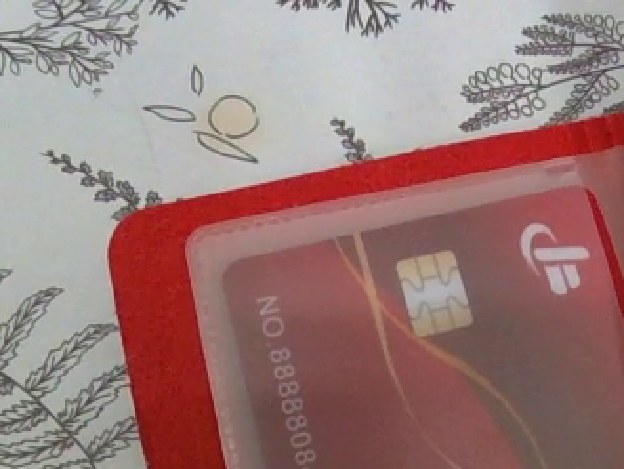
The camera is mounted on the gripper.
> Is the camera more than 0.047 m away from the spot at 73,256?
Yes
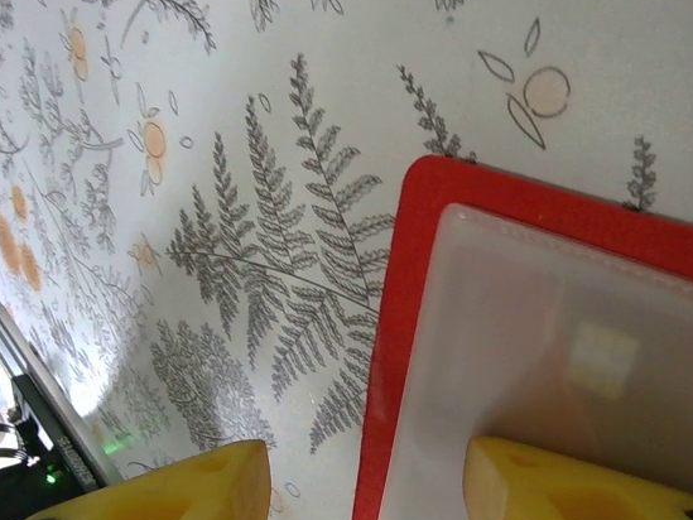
> Is the camera more than 0.05 m away from the spot at 461,475?
Yes
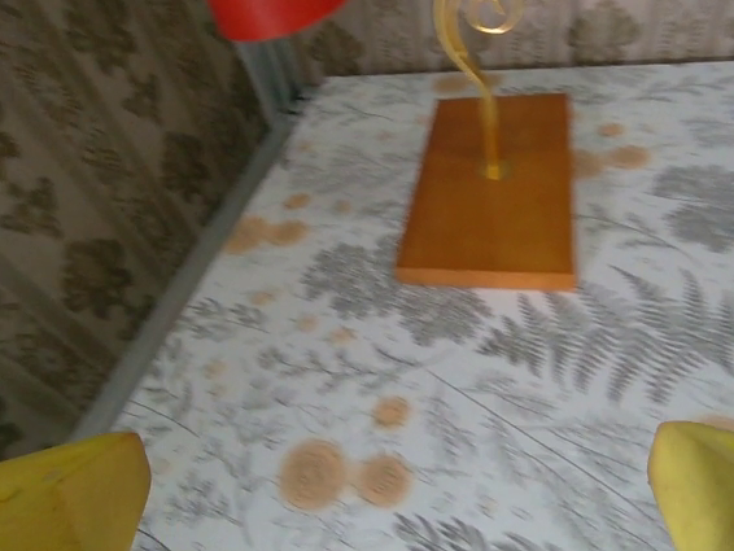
> Is the camera more than 0.2 m away from the spot at 149,224?
Yes
